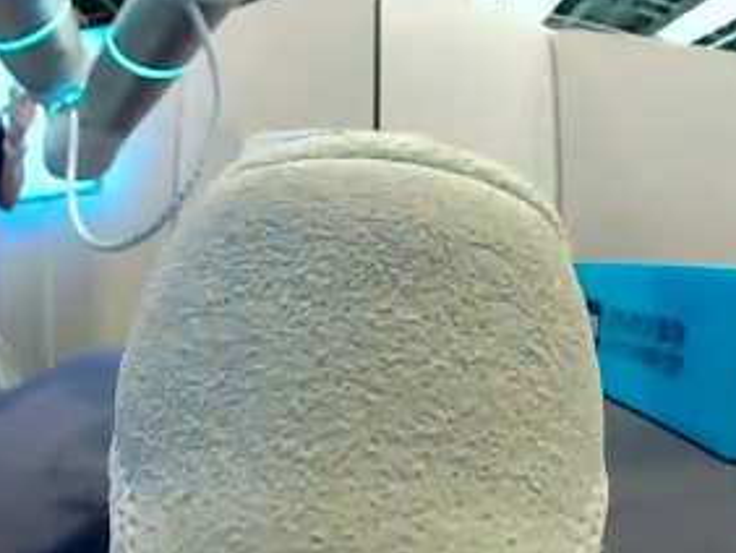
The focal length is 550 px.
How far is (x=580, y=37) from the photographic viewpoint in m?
1.860

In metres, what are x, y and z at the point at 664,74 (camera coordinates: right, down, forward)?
(1.073, -0.823, 1.748)

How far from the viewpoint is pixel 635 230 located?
1.801 meters

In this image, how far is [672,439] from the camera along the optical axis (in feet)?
1.248

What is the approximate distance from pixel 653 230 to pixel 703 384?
161.3 cm

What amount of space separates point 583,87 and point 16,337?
2238 millimetres

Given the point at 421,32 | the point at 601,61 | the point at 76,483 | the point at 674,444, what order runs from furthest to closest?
the point at 601,61, the point at 421,32, the point at 674,444, the point at 76,483

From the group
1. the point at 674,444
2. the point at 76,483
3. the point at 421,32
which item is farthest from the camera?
the point at 421,32

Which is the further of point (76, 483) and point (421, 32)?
point (421, 32)

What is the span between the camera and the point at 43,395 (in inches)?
18.65

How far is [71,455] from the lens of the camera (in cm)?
30.8

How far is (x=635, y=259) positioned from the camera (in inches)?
70.90

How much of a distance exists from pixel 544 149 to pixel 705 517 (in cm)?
181.3

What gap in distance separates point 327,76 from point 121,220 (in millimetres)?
869

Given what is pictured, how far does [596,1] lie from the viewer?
4.997 m

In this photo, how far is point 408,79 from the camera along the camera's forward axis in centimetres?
165.4

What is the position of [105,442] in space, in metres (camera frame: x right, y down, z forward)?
(-0.184, 0.107, 0.339)

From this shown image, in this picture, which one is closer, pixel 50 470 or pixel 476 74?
pixel 50 470

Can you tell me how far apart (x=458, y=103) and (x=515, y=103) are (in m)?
0.249

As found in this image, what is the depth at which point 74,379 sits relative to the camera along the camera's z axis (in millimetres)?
550

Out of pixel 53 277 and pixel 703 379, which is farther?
pixel 53 277

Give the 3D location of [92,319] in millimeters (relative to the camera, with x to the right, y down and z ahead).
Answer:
(-982, 110, 1800)

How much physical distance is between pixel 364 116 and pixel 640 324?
51.44 inches
